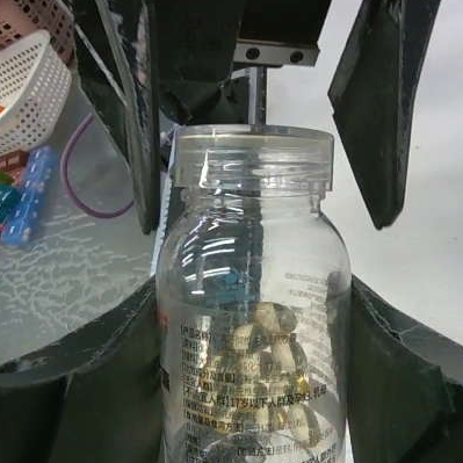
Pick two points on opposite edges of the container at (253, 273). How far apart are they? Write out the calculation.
True span ≈ 4.6 cm
Edges: (159, 315), (348, 315)
Span in pixels = 348 - 159 = 189 px
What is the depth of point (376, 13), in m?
0.155
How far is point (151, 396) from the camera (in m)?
0.109
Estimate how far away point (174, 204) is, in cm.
56.6
